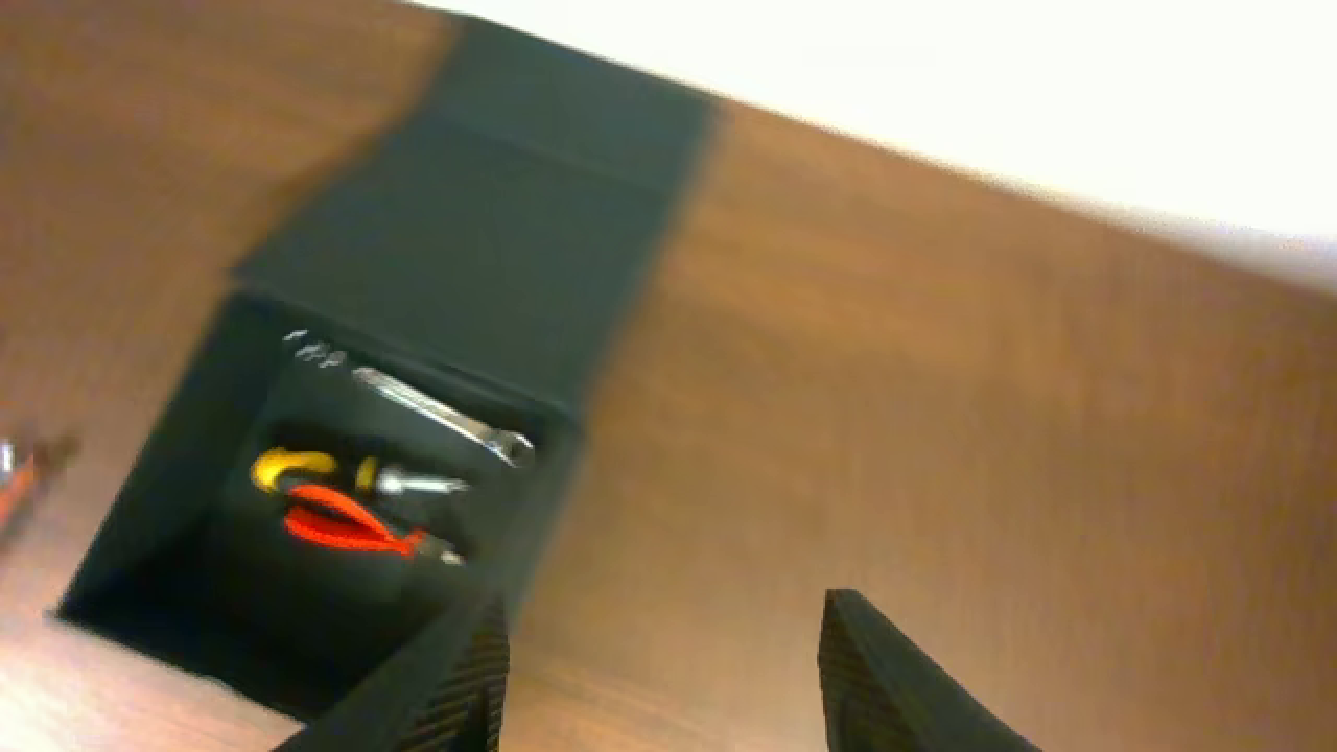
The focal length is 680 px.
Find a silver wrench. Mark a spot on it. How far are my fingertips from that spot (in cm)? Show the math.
Where the fingertips would meet: at (661, 622), depth: about 9.5 cm
Silver wrench: at (504, 441), depth: about 41.2 cm
Ahead = object depth - fingertip depth = 41.2 - 9.5 = 31.7 cm
Right of the fingertips: about -9.6 cm
Down from the fingertips: about 0.6 cm
Total distance = sqrt(ahead^2 + right^2 + down^2) = sqrt(31.7^2 + (-9.6)^2 + 0.6^2) = 33.1 cm
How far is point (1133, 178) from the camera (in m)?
0.428
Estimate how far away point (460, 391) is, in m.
0.420
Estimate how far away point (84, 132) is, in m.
0.459
